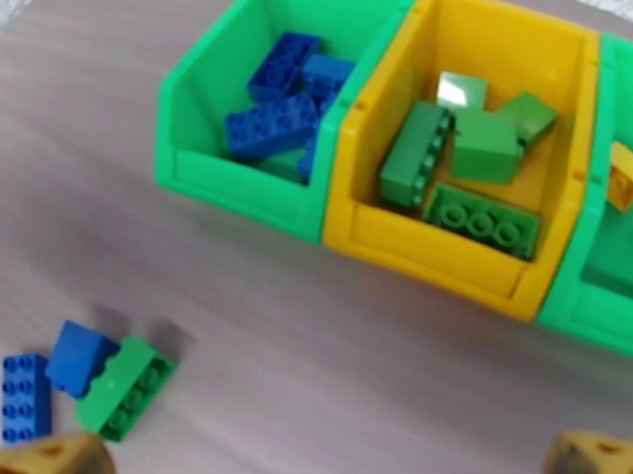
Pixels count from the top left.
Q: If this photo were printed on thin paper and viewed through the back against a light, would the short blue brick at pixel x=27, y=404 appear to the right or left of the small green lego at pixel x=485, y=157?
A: right
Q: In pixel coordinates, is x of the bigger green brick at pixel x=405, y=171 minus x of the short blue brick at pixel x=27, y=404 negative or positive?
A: positive
